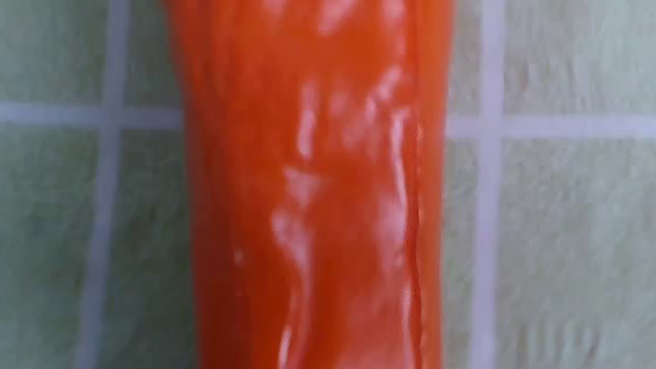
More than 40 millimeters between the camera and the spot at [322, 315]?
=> Yes.
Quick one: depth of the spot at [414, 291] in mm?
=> 102 millimeters.
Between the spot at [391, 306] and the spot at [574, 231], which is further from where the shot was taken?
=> The spot at [574, 231].
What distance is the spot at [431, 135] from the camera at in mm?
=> 109 millimeters.
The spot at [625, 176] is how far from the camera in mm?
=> 130 millimeters.
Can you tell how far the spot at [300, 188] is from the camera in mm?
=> 101 millimeters.
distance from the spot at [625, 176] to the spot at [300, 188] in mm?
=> 49 millimeters.
